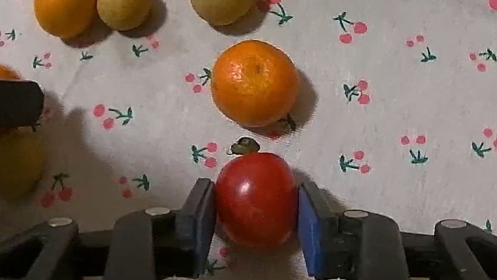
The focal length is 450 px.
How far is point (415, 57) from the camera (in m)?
0.193
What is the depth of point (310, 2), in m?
0.212
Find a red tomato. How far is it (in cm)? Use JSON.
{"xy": [256, 198], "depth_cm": 13.5}
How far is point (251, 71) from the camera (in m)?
0.170
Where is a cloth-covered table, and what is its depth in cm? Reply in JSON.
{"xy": [492, 41], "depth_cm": 19.1}
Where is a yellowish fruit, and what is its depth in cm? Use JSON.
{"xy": [13, 163], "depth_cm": 17.5}
